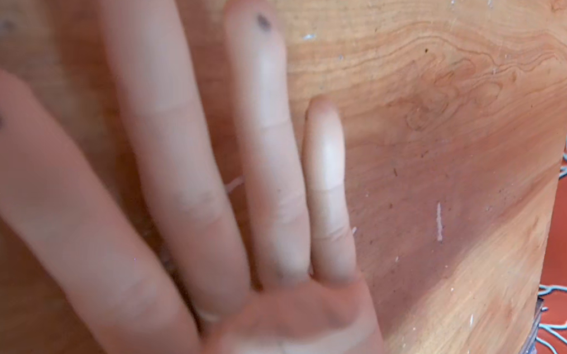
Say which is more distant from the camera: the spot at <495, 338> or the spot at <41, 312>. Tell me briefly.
The spot at <495, 338>, I'd say.
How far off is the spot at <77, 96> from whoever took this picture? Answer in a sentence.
I'd say 8.2 centimeters.
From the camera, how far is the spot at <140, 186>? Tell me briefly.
About 9.3 centimeters.
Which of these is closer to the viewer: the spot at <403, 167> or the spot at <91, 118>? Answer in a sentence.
That would be the spot at <91, 118>.
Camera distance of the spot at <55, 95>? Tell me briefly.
Estimated at 8.0 centimeters.
